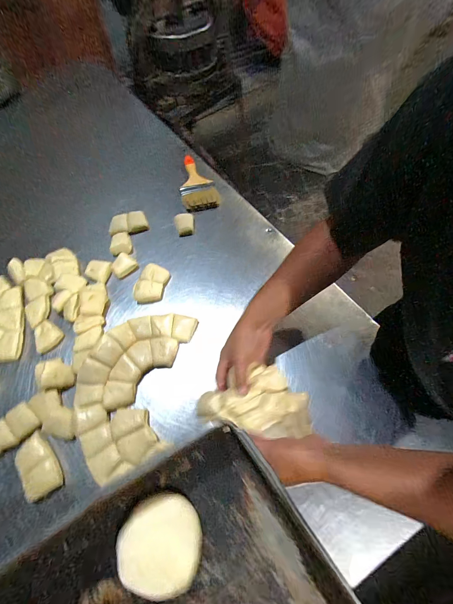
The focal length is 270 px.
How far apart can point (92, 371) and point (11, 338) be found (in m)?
0.199

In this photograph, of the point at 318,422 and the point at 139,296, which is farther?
the point at 139,296

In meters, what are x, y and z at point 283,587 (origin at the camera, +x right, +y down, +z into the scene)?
(0.049, 0.246, 0.237)

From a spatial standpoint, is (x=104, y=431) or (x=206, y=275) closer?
(x=104, y=431)

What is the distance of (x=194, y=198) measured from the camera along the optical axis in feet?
2.320

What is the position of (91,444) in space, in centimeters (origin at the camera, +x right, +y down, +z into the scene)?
(-22.9, 24.2, 46.6)

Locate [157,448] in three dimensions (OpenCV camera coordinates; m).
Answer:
(-0.116, 0.248, 0.465)

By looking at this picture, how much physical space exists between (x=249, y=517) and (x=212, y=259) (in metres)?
0.497

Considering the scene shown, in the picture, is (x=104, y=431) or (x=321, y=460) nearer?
(x=321, y=460)

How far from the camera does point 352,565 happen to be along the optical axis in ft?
1.280

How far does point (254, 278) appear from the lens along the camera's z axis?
0.625 metres

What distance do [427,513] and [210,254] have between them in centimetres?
55.3

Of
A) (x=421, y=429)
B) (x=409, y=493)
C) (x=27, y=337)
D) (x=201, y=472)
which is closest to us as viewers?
(x=201, y=472)

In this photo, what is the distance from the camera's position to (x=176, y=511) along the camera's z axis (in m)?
0.246

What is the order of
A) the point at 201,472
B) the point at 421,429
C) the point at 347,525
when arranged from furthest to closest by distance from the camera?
the point at 421,429 > the point at 347,525 > the point at 201,472

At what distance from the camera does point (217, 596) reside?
0.236 meters

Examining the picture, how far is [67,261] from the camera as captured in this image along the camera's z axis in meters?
0.641

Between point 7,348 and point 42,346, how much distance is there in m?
0.070

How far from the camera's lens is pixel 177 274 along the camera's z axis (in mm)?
632

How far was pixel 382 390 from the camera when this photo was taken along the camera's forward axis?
19.85 inches

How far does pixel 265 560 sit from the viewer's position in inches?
9.62

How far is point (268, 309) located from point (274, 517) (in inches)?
10.89

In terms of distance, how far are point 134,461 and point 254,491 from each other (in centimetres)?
27.1
